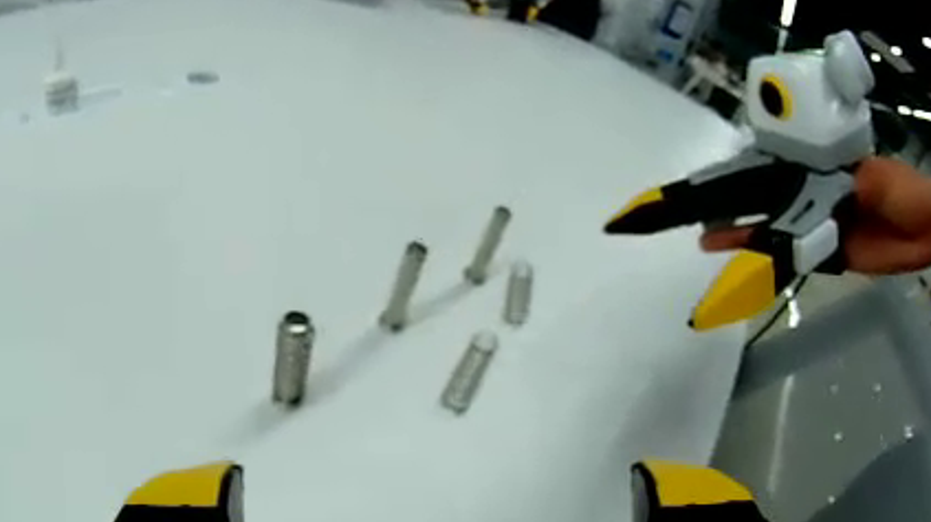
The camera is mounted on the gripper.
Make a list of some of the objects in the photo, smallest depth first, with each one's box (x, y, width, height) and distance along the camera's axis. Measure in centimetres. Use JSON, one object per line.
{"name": "metal cylinder", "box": [273, 311, 42, 94], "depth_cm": 17.8}
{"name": "metal cylinder", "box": [442, 333, 55, 81], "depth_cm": 24.5}
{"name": "metal cylinder", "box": [379, 240, 48, 93], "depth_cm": 26.3}
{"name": "metal cylinder", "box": [464, 207, 47, 79], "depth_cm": 31.7}
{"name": "metal cylinder", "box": [504, 262, 29, 64], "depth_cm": 32.6}

